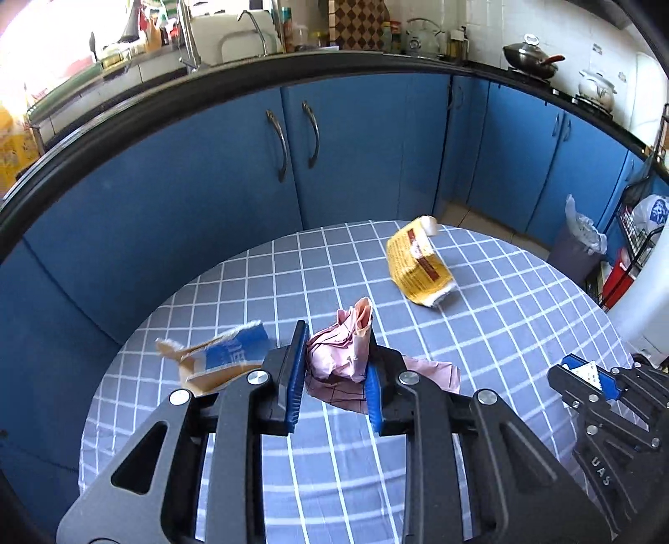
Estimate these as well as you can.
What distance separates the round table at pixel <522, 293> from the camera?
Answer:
8 inches
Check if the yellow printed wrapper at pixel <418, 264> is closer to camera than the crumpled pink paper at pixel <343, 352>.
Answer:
No
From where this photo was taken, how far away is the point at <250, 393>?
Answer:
3 inches
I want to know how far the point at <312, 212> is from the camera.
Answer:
18 inches
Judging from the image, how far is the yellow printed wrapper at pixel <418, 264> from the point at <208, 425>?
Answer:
7 inches
